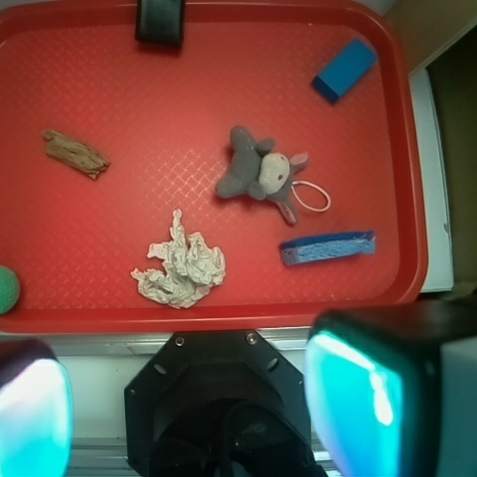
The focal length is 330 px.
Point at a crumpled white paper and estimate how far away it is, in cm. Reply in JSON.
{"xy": [179, 266], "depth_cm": 26.7}
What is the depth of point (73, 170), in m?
0.28
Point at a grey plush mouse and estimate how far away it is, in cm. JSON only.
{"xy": [258, 174], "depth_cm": 25.5}
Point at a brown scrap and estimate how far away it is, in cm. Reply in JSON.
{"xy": [76, 153], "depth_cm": 27.6}
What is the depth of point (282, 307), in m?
0.28
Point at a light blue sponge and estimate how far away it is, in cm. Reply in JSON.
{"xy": [326, 247], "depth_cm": 26.7}
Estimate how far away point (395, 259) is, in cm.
28.8
